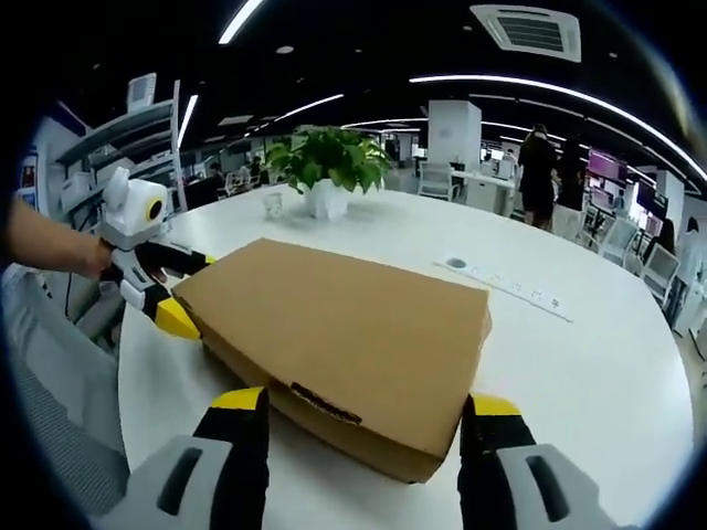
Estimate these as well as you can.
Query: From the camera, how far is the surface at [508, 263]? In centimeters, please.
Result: 44.5
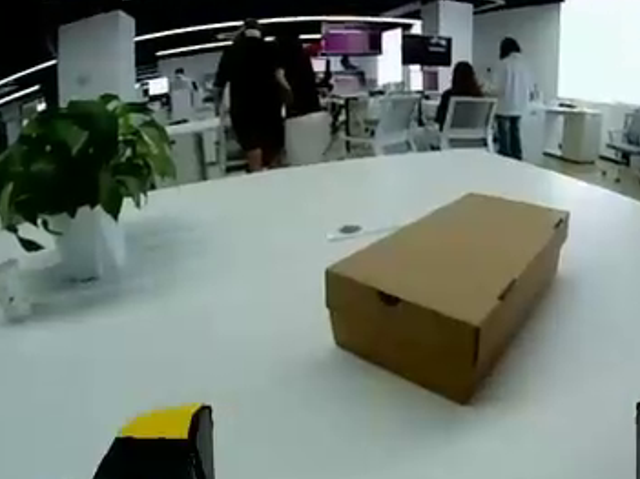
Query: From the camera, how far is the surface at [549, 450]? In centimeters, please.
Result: 22.5
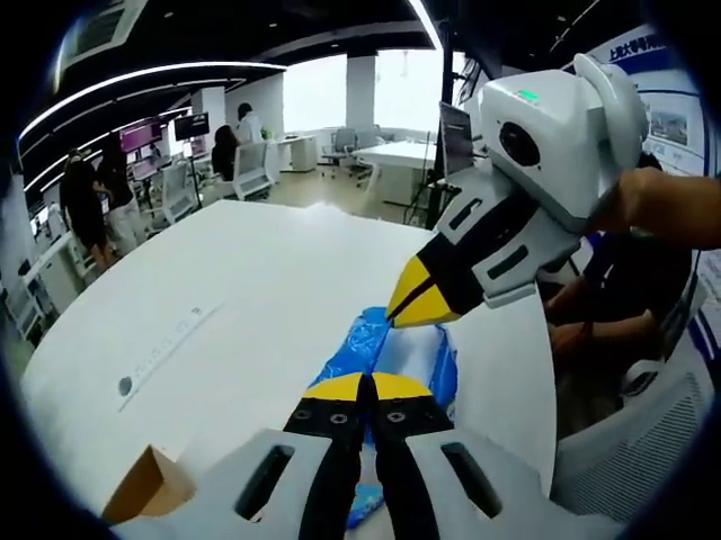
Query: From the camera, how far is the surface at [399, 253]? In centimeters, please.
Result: 52.0
